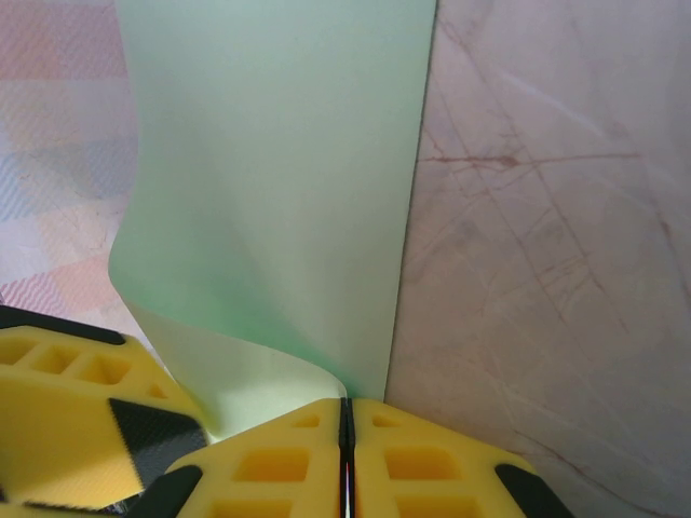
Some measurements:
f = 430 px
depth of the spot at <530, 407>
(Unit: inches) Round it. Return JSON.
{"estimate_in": 3}
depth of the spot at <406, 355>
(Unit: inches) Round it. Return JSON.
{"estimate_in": 3}
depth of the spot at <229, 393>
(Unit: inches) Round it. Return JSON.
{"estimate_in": 5}
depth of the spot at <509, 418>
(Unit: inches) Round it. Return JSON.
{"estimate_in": 3}
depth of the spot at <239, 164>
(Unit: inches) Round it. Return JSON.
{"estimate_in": 4}
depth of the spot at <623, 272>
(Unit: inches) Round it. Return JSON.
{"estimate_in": 2}
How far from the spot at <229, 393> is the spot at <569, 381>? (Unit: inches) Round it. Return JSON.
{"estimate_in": 4}
